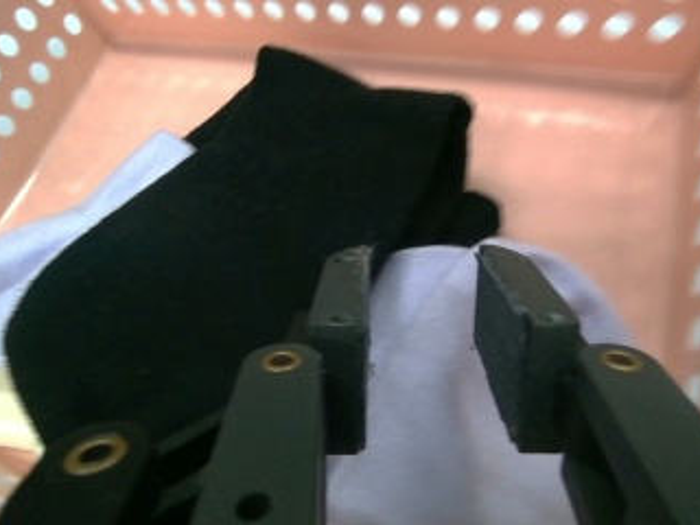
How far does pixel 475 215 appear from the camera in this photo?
0.489ft

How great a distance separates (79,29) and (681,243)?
26.6cm

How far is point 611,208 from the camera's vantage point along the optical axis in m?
0.149

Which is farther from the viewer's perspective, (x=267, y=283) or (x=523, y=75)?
(x=523, y=75)

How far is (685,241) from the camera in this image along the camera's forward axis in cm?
13.4

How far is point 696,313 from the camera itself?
0.120 meters

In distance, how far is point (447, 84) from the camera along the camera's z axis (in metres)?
0.183

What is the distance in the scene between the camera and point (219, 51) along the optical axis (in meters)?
0.222

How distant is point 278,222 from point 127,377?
2.30 inches

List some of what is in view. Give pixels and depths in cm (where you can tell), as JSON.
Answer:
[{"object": "lavender cloth", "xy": [438, 416]}, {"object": "black sock", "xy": [208, 252], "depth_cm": 14.5}]

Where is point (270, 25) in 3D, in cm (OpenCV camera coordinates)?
(-3.3, -10.0, 20.1)

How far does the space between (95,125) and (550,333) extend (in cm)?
22.6

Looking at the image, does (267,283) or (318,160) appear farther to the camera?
(318,160)

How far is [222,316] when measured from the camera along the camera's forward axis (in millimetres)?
126

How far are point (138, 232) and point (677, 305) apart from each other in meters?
0.162

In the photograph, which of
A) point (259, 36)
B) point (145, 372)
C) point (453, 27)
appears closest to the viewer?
point (145, 372)

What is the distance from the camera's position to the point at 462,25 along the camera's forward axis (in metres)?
0.169

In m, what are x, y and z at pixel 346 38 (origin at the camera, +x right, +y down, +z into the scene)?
(-0.001, -0.091, 0.193)
